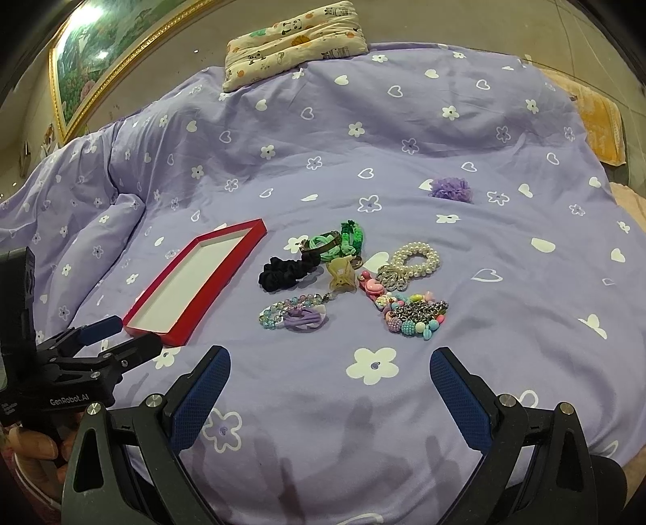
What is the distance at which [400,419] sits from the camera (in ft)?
0.497

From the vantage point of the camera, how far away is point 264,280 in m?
0.327

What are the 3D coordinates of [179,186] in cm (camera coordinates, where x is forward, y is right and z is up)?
(66.4, -48.4, 29.4)

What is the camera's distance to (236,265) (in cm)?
39.1

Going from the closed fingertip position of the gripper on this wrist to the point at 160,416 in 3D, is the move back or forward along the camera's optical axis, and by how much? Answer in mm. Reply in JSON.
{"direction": "back", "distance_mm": 72}

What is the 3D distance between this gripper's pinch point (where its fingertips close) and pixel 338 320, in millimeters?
124

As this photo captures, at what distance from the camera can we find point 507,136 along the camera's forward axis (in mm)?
407

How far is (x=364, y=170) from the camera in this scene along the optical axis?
531 millimetres

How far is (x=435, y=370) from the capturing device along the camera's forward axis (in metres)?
0.103

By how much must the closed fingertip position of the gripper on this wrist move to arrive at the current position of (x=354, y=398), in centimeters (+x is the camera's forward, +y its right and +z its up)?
(4.3, 1.9, -5.6)

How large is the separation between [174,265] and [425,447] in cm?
55.4

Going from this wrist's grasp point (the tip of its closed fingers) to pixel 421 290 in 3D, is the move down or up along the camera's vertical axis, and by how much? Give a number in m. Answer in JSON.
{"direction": "up", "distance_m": 0.022}

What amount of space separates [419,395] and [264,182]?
61.6cm

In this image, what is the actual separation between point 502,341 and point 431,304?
8.2cm

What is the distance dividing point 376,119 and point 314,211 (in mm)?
305

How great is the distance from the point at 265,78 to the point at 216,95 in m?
0.158

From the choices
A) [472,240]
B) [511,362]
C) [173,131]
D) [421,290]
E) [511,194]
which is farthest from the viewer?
[173,131]

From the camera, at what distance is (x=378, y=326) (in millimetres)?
234

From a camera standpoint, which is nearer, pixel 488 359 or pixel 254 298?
pixel 488 359

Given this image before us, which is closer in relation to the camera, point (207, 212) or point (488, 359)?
point (488, 359)

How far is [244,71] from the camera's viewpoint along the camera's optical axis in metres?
0.526

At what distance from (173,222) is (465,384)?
818 mm

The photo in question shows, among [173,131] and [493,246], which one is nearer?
[493,246]

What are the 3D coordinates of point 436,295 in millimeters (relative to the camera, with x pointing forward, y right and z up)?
(241, 113, -20)

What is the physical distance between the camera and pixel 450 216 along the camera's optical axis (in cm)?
34.0

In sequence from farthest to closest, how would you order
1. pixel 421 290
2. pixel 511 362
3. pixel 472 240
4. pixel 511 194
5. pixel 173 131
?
pixel 173 131, pixel 511 194, pixel 472 240, pixel 421 290, pixel 511 362

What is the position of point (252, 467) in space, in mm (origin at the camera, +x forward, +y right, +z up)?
(142, -58, -147)
